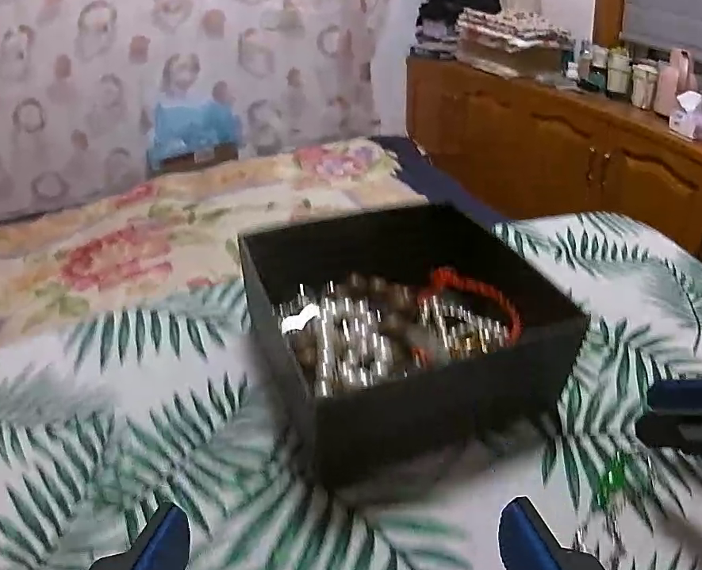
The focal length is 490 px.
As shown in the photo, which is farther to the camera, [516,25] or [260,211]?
[516,25]

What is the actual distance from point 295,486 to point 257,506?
0.061ft

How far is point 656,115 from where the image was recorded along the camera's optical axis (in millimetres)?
1301

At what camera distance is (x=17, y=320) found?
79.2 centimetres

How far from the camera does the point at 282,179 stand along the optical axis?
4.203ft

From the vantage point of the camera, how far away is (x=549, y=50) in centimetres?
154.0

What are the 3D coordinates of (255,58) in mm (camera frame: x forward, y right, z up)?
(1860, -386, 962)

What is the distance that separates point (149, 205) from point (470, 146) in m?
1.268

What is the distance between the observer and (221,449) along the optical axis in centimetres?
20.5

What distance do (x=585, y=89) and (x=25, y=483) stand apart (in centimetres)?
183.7

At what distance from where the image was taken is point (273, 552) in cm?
16.3

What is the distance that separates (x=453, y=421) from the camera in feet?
0.632

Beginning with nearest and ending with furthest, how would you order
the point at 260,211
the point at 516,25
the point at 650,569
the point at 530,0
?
the point at 650,569
the point at 260,211
the point at 516,25
the point at 530,0

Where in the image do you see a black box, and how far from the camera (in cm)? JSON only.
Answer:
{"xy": [427, 427], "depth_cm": 18.8}

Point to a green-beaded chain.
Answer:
[613, 475]

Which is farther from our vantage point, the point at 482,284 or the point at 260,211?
the point at 260,211

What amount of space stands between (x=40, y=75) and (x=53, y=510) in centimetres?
194.4

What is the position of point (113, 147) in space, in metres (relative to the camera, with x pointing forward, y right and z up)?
(1.784, -0.954, 0.600)

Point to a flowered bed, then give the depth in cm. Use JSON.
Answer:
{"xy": [125, 253], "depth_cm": 98.9}

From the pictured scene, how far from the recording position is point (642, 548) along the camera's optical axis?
6.15 inches
